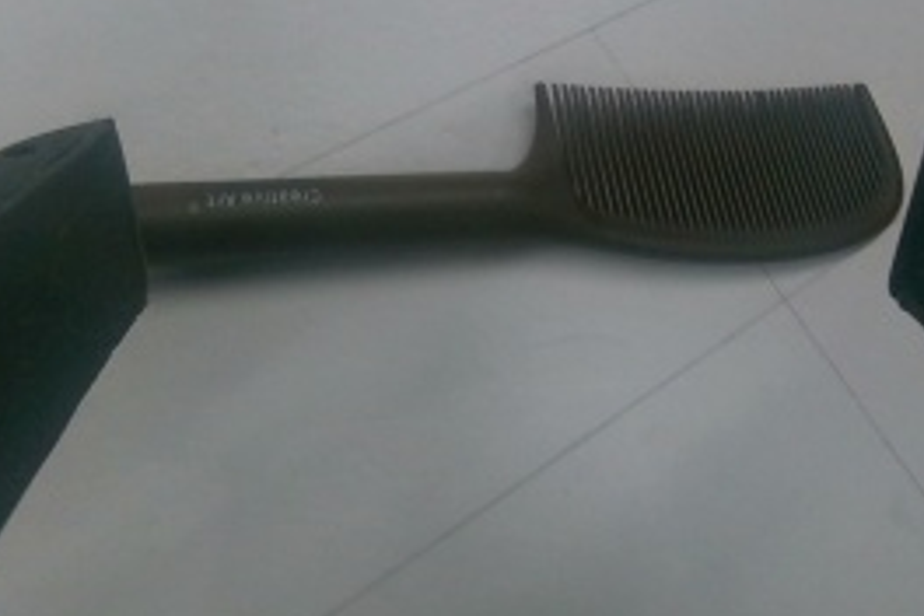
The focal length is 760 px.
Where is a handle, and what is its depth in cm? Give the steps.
Location: (271, 215)
Endpoints: (333, 180), (335, 247)
Span in pixels = sqrt((335 - 333)^2 + (247 - 180)^2) = 67 px
Actual span ≈ 1.5 cm
Depth = focal length * actual span / span in pixels = 760 * 1.5 / 67 = 17.0 cm
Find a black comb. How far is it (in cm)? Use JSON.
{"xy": [701, 173], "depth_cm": 20.2}
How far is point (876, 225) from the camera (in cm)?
20.9
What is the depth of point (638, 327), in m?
0.193
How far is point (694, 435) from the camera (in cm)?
18.6
